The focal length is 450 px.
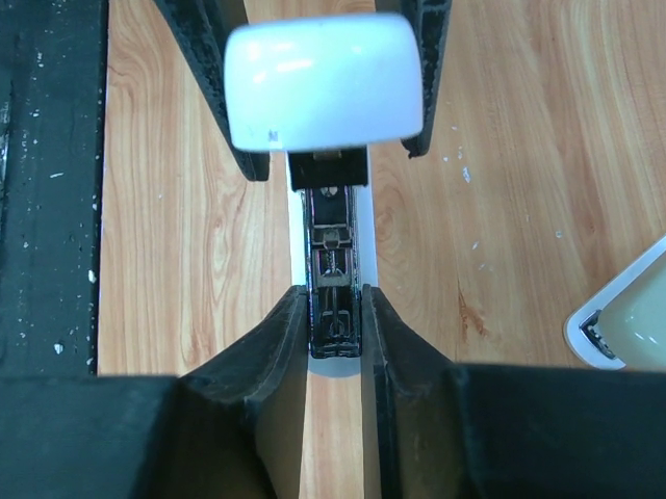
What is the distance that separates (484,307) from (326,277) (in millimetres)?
118

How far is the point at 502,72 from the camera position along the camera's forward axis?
0.791 feet

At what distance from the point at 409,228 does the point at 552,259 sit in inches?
2.79

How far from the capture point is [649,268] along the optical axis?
6.69 inches

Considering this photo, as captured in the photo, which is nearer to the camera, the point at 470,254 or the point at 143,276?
the point at 470,254

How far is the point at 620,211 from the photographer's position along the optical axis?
0.217 m

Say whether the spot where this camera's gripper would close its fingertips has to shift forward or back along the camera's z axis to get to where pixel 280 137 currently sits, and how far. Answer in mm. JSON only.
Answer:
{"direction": "back", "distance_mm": 91}

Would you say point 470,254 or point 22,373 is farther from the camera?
point 22,373

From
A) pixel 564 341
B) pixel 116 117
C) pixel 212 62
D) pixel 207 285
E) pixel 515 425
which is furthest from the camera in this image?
pixel 116 117

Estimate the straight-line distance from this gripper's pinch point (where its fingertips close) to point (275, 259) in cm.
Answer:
9.6

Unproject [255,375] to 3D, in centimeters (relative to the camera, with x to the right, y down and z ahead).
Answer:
(-1.3, 2.2, 7.8)

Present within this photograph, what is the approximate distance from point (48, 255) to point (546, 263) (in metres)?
0.278

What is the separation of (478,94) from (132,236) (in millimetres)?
211

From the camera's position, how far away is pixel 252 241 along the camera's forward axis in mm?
246

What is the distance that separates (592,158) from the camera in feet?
0.735

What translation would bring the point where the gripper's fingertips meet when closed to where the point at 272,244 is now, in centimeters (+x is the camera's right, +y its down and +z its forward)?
(-2.7, -2.0, 9.4)

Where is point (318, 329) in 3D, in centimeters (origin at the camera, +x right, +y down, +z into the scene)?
(-0.4, 2.3, 12.9)

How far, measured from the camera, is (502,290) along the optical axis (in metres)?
0.219

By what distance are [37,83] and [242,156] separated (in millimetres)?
281

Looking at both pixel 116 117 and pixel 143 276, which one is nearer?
pixel 143 276

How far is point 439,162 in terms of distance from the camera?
9.33 inches

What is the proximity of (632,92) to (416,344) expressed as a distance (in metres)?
0.216

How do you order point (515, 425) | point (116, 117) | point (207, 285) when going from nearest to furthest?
point (515, 425) → point (207, 285) → point (116, 117)

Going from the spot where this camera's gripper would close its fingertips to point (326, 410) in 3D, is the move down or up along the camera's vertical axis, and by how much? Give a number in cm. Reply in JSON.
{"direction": "down", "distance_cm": 6.3}

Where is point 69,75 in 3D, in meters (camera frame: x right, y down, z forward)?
(-0.172, -0.114, 0.288)

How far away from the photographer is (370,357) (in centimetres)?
9.1

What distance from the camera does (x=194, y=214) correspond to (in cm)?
25.5
